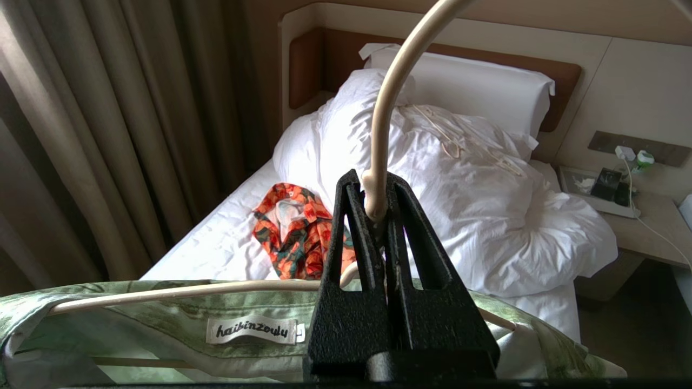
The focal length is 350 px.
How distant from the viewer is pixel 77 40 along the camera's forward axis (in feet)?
4.063

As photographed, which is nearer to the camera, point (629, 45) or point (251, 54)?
point (629, 45)

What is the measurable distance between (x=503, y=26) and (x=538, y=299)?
934 mm

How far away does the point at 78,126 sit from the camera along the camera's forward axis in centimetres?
129.3

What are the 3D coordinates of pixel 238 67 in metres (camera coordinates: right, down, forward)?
(-0.615, -0.728, 1.960)

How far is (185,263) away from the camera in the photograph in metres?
1.036

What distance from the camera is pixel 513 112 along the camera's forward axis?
1245 mm

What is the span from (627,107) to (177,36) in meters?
1.963

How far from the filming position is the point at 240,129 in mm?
2137

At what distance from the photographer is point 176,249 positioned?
42.83 inches

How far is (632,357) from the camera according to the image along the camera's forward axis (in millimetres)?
1513

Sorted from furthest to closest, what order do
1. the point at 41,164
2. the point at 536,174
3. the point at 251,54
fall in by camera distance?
the point at 251,54
the point at 41,164
the point at 536,174

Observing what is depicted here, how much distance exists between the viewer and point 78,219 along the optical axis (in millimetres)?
1545

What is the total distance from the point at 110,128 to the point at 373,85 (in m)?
1.104

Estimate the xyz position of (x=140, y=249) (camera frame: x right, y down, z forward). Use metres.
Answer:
(-0.991, 0.256, 1.659)

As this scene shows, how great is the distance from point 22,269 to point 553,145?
227.2 cm

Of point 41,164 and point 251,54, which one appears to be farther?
point 251,54

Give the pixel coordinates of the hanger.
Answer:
[387,108]
